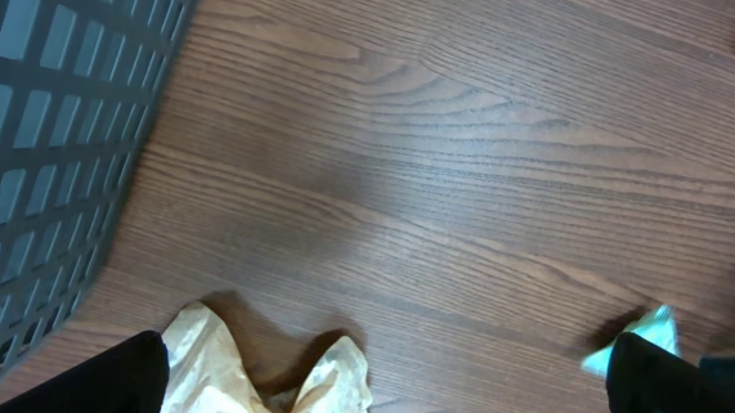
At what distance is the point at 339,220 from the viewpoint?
358mm

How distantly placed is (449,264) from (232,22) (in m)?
0.268

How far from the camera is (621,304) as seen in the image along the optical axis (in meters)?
0.373

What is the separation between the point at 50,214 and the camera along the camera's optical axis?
0.231 metres

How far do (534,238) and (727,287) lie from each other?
195 millimetres

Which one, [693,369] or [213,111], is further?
[213,111]

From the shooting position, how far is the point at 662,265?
369mm

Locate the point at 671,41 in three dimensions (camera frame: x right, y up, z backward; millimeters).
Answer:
(258, 140, -342)

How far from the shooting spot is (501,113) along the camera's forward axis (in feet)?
1.142

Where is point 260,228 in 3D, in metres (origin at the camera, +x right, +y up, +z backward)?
(-0.090, -0.019, -0.358)

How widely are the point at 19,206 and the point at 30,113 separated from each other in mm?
48

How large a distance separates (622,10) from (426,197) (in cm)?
22.5

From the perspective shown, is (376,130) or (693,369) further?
(376,130)

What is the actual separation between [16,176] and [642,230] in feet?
1.446

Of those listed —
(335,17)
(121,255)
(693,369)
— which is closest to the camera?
(693,369)

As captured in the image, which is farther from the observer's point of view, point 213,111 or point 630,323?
point 630,323

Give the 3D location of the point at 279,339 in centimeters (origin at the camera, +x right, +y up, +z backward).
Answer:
(-7.7, -11.7, -37.2)

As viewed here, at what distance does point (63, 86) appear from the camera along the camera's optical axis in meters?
0.196

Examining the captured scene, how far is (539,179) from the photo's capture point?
1.168 ft

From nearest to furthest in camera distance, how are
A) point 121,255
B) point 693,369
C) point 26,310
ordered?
point 693,369 < point 26,310 < point 121,255

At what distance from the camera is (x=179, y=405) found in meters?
0.323

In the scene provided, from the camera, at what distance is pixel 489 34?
33.9 cm

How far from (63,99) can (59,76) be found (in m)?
0.014
